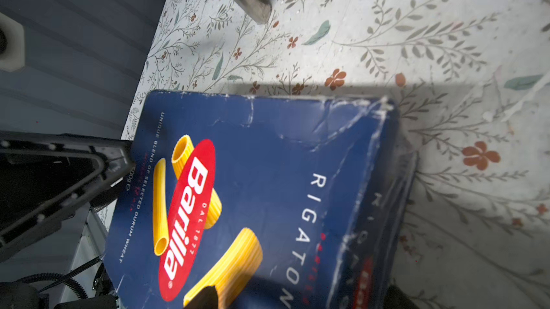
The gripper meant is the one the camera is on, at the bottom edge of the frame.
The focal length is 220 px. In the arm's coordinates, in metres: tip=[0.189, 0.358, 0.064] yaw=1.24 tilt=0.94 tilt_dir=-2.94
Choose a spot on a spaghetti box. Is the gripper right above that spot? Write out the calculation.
Spaghetti box: at (262, 200)
Where the gripper would land: (297, 298)
Gap right in the image ≈ -0.003 m
Gap up in the image ≈ 0.037 m
Image right, in the arm's axes = (cos(yaw), sin(yaw)) = (cos(1.24), sin(1.24)) = (0.325, 0.946)
Image up, in the arm's axes = (-sin(yaw), cos(yaw)) = (-0.946, 0.325)
Move = gap right * image right + gap up * image up = -0.003 * (0.325, 0.946) + 0.037 * (-0.946, 0.325) = (-0.036, 0.009) m
New position = tip + move = (0.189, 0.358) + (-0.036, 0.009) = (0.153, 0.367) m
Length of the move = sqrt((-0.036)^2 + 0.009^2) = 0.037 m
Lined up (within 0.02 m)? 0.037 >= 0.02, so no
